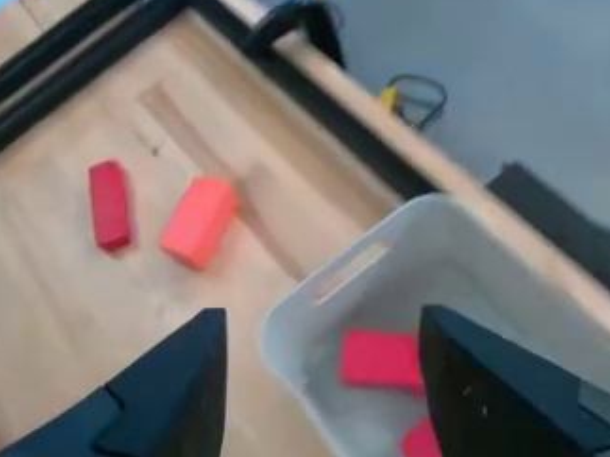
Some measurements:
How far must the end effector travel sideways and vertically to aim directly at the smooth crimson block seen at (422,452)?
7.5 cm to the right, 18.9 cm down

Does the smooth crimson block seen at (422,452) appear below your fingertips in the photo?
yes

